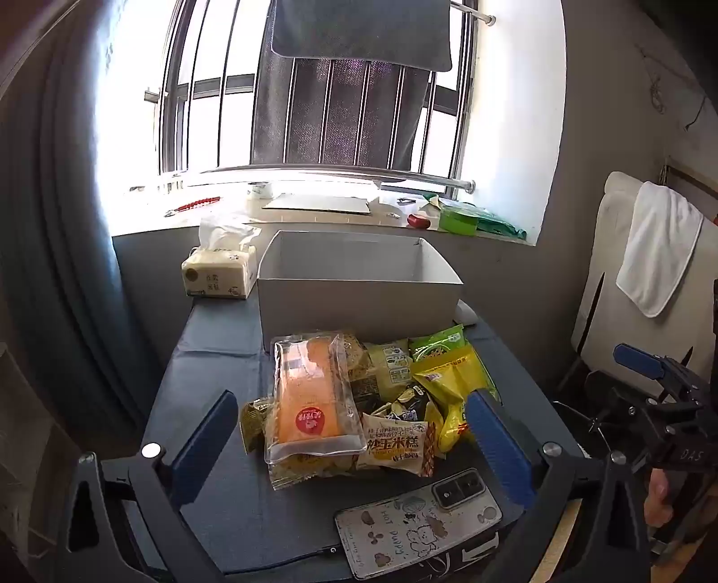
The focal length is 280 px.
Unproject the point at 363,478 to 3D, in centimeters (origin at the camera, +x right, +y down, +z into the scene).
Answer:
(1.0, 17.1, 24.4)

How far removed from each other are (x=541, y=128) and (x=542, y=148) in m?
0.071

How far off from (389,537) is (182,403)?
28.1cm

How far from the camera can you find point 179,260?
0.530 m

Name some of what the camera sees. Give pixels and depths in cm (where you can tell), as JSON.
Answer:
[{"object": "cartoon case", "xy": [420, 527], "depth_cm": 19.1}, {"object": "yellow bag", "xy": [451, 381], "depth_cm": 27.9}, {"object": "orange cake", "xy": [312, 397], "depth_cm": 24.2}, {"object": "white towel", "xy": [658, 251]}, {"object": "open white box", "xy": [359, 294], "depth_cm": 35.3}, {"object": "tissue pack", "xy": [220, 271], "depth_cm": 46.0}]

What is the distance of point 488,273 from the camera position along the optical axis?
70.5 centimetres

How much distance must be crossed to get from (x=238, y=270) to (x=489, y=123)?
3.366 ft

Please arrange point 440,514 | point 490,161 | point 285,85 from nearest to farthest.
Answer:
1. point 440,514
2. point 285,85
3. point 490,161

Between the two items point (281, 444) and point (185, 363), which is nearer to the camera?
point (281, 444)

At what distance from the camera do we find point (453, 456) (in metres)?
0.267

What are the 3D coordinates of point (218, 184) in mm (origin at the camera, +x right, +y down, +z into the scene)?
(-501, -465, 858)

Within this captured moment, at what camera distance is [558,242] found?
681 millimetres

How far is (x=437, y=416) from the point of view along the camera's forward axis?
0.267 m

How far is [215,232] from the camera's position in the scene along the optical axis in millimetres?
487

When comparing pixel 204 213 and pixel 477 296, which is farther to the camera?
pixel 477 296

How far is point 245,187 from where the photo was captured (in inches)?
29.00

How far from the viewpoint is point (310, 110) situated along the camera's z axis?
76.1cm

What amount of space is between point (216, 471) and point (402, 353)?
25.8 centimetres
